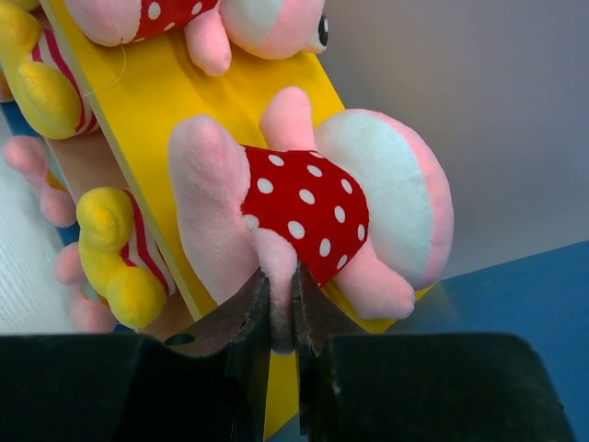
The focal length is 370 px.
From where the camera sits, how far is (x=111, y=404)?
0.036 m

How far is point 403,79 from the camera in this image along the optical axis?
311 millimetres

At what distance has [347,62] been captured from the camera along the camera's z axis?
0.342 meters

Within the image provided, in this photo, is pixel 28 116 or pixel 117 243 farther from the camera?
pixel 28 116

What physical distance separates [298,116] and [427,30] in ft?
0.528

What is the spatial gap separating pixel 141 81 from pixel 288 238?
5.73 inches

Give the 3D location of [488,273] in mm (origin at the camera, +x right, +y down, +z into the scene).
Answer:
(141, 37, 266)

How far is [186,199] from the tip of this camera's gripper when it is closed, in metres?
0.048

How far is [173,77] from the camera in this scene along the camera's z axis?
231 mm

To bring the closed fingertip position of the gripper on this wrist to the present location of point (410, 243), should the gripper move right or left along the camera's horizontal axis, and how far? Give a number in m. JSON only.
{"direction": "right", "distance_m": 0.071}

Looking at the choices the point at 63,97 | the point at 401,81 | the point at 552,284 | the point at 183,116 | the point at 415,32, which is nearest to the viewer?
the point at 552,284

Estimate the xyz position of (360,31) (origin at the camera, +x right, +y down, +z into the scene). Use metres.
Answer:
(0.057, -0.171, 0.323)

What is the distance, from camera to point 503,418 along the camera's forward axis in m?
0.029

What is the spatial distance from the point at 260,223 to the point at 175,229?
0.073 meters

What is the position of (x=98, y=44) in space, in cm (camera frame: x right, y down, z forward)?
(-11.5, -10.4, 20.8)

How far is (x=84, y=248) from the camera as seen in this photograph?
249mm

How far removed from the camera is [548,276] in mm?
208

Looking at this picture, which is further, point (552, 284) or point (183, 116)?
point (183, 116)

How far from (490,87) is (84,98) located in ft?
0.989

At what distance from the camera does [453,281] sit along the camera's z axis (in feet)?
0.952

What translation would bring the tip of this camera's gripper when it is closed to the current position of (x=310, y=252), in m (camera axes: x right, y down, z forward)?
(0.011, -0.007, 0.008)

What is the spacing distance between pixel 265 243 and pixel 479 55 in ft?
0.769

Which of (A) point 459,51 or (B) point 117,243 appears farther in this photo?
(A) point 459,51

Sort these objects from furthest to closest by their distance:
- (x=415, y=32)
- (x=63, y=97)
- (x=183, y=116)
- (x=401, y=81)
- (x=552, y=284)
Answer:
1. (x=401, y=81)
2. (x=415, y=32)
3. (x=63, y=97)
4. (x=183, y=116)
5. (x=552, y=284)

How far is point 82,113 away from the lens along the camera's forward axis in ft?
0.879

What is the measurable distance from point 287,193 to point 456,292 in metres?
0.171

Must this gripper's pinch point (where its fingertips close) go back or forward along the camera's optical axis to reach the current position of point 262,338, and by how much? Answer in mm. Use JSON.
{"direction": "back", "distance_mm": 39}
